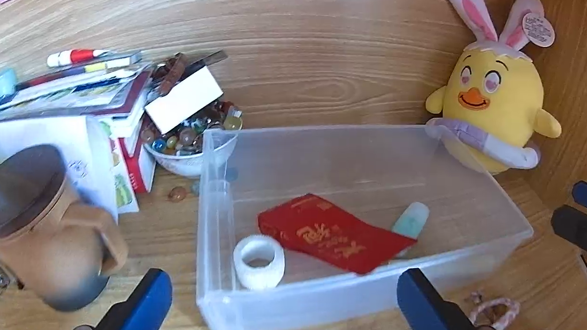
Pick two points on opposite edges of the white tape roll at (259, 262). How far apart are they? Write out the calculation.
Actual size ≈ 3.8 cm
Edges: (234, 265), (285, 259)
Size in pixels = √((285 − 234)² + (265 − 259)²) = 51 px
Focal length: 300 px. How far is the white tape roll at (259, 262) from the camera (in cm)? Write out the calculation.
Distance = focal length × actual size ÷ size in pixels = 300 × 3.8 ÷ 51 = 22.4 cm
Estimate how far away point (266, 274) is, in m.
0.21
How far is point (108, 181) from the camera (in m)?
0.24
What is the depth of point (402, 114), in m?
0.42
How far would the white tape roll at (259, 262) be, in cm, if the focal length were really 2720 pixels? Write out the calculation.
Distance = focal length × actual size ÷ size in pixels = 2720 × 3.8 ÷ 51 = 202.7 cm
